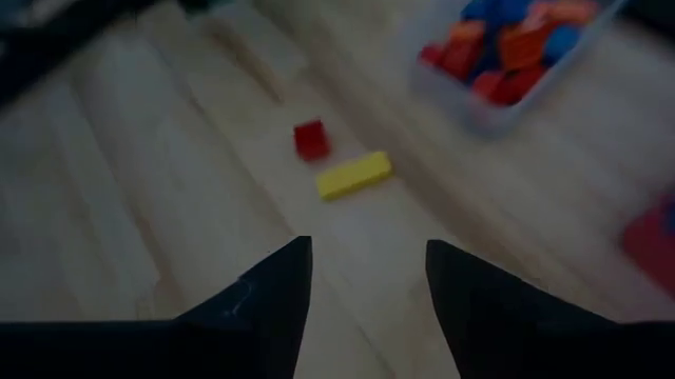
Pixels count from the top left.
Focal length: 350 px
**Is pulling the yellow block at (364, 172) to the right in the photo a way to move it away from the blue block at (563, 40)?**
no

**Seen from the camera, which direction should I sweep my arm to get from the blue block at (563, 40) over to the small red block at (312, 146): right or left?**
left

